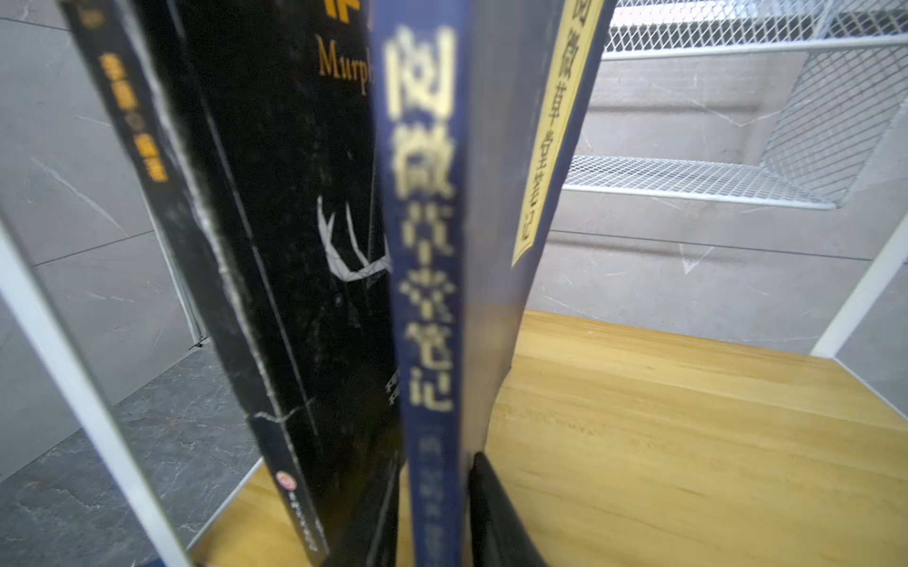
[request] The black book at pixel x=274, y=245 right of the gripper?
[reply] No
